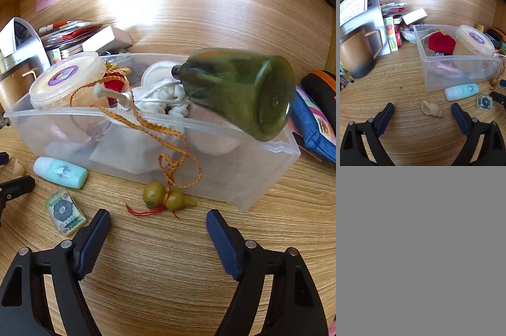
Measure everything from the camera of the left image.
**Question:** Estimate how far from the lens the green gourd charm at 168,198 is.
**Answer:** 10.9 cm or so.

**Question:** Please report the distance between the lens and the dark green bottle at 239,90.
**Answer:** Approximately 4.9 cm.

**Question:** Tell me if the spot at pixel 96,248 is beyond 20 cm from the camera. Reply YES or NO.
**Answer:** NO

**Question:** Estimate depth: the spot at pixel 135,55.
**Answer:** I'd estimate 16.1 cm.

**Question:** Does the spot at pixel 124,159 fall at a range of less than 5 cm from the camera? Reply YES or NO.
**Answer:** NO

